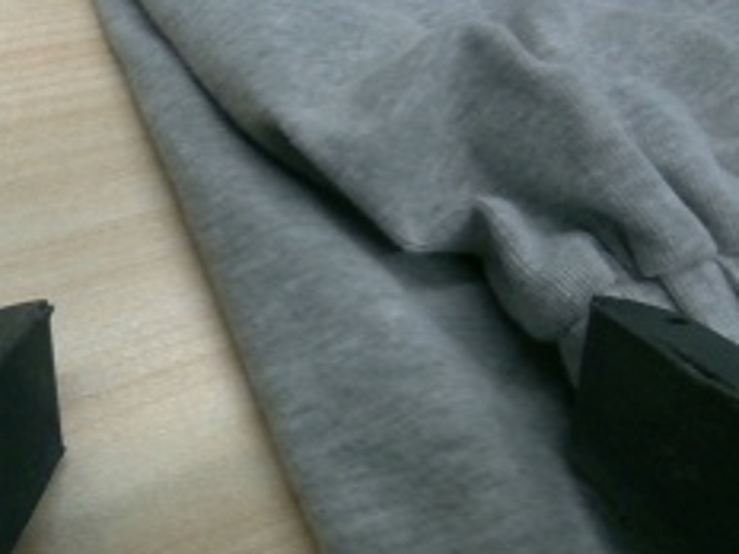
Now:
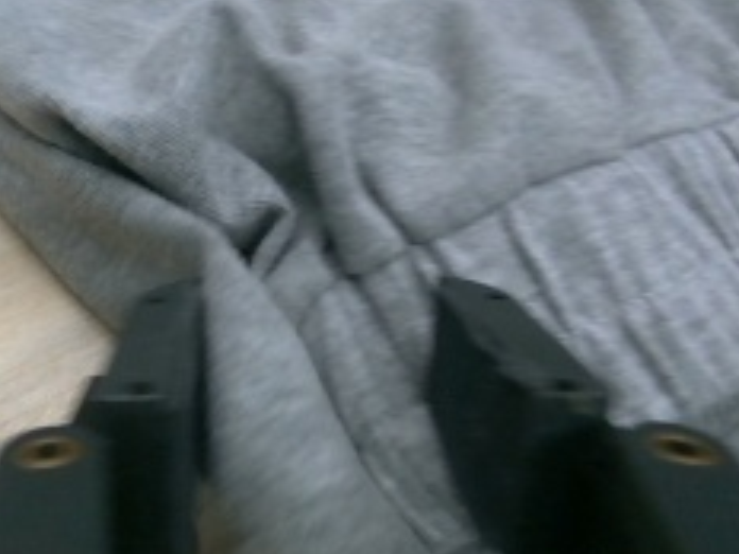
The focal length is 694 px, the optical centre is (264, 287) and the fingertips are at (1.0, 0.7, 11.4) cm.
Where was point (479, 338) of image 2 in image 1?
[689, 368]
